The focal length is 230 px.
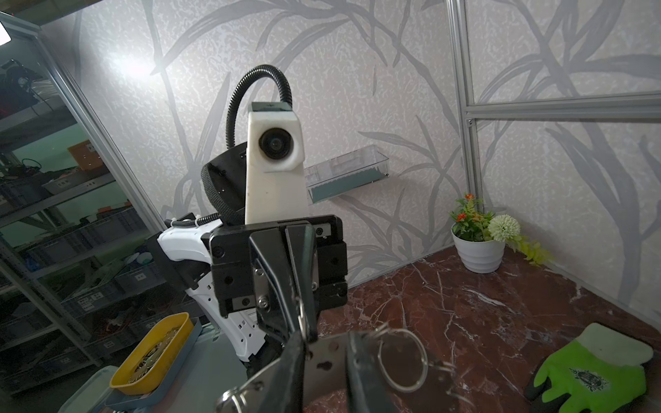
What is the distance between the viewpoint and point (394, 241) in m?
0.873

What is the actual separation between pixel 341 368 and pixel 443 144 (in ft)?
2.721

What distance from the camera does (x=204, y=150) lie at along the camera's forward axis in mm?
695

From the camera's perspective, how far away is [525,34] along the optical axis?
0.508 m

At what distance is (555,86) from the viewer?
487 mm

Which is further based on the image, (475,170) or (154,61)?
(475,170)

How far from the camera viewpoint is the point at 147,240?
425 mm

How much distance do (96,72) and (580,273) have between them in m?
1.302

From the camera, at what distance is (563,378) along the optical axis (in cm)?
40.5

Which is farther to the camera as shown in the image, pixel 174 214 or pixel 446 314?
pixel 174 214

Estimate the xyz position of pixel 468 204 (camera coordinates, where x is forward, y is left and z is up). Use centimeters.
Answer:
(63.2, -39.8, 0.8)

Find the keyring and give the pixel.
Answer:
(425, 359)

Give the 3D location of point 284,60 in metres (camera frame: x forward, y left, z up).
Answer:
(0.645, 0.104, 0.384)

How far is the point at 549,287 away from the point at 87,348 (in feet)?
10.709

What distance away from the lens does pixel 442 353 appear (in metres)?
0.524

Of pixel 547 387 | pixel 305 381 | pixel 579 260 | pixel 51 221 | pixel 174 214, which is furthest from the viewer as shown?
pixel 51 221

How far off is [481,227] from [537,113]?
275mm

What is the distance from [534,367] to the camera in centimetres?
44.6
